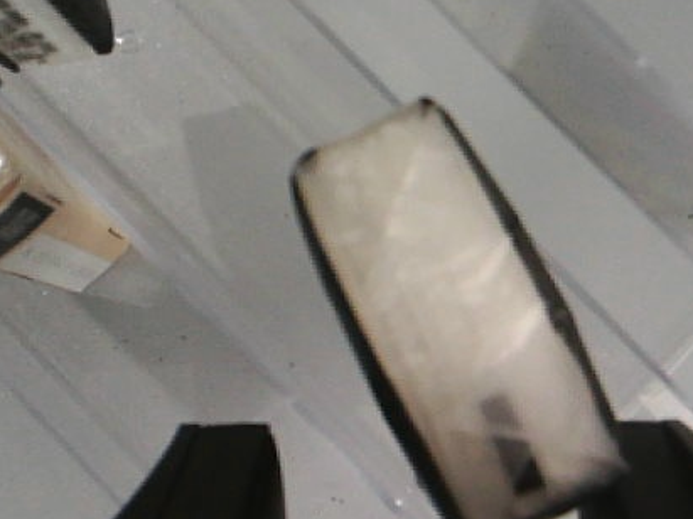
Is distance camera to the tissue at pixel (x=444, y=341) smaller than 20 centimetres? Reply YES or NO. YES
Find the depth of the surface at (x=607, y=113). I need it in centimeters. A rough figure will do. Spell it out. twenty-six centimetres
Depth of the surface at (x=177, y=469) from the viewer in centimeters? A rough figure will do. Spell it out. ten centimetres
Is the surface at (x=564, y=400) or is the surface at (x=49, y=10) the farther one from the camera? the surface at (x=49, y=10)
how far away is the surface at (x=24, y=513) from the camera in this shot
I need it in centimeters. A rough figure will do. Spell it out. twenty-five centimetres
